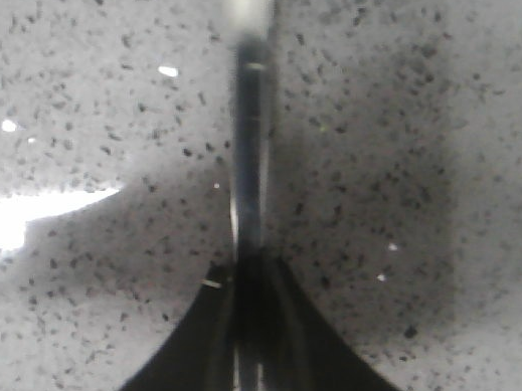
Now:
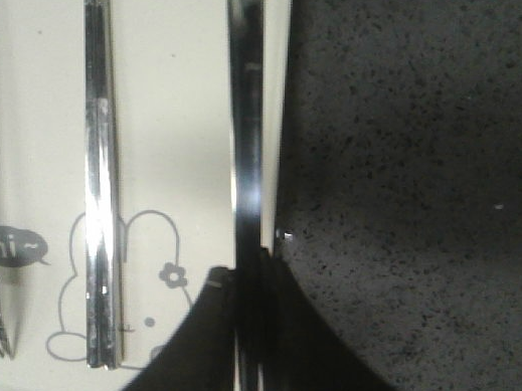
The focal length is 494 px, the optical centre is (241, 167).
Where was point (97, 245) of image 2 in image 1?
out of view
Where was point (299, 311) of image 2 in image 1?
on the gripper
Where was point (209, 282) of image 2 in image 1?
on the gripper
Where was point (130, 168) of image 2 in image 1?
out of view
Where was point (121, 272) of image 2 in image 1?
out of view
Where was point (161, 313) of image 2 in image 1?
out of view
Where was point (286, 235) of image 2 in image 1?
out of view
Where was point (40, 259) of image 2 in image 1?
out of view
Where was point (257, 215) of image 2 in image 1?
moved
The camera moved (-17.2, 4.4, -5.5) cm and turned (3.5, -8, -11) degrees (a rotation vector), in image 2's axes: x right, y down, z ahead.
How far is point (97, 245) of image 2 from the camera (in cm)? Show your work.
Match in image 1: out of view, so can't triangulate
Depth by eye ≈ 21.0 cm
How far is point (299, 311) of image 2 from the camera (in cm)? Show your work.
Match in image 1: it moves with the camera, so can't triangulate
Depth by eye ≈ 9.0 cm
